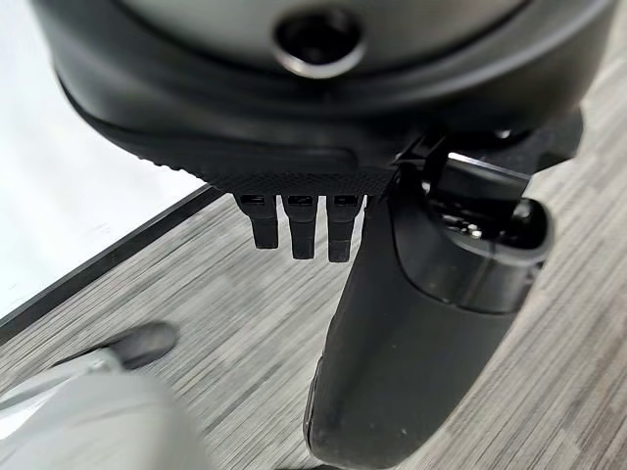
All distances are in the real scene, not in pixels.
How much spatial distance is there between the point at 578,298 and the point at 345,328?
0.896 metres

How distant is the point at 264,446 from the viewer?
51.9 cm

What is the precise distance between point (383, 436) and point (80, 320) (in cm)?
61.1

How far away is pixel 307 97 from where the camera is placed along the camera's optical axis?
0.159 ft

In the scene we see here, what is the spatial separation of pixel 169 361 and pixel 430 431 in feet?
1.830

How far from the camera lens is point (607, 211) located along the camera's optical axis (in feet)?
2.635

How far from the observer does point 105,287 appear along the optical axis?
1.700 feet

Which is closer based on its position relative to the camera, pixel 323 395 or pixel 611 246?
pixel 323 395

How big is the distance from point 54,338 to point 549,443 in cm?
97.0

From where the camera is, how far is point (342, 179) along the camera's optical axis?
7.1 cm

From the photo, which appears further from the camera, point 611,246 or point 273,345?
point 611,246

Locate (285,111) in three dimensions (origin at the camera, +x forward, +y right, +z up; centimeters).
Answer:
(5.0, -0.7, 2.3)

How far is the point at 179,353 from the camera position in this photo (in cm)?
52.2

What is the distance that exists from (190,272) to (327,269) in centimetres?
25.9

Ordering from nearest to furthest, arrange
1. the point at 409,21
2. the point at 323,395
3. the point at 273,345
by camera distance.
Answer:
the point at 409,21
the point at 323,395
the point at 273,345

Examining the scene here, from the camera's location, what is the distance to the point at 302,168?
2.46 inches

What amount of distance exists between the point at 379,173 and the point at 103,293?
2.000ft

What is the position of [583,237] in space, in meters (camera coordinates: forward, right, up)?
(0.766, 0.656, 0.021)

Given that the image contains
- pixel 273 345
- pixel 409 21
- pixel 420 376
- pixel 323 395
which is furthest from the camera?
pixel 273 345

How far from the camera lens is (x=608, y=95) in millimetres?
898

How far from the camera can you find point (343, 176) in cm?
6.9

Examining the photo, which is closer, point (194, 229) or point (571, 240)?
point (194, 229)

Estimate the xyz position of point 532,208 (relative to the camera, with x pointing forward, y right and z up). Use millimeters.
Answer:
(62, 43, 8)
